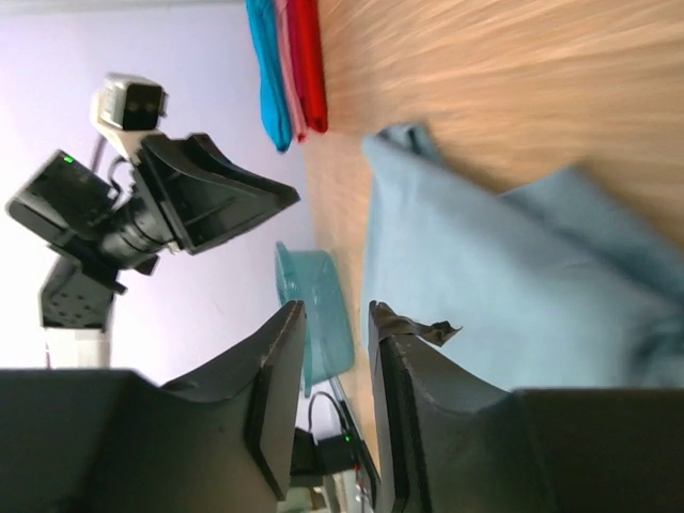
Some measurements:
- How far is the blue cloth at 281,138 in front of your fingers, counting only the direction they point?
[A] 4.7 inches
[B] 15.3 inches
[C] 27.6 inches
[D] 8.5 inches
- B
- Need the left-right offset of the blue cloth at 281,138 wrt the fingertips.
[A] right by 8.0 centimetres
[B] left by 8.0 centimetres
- B
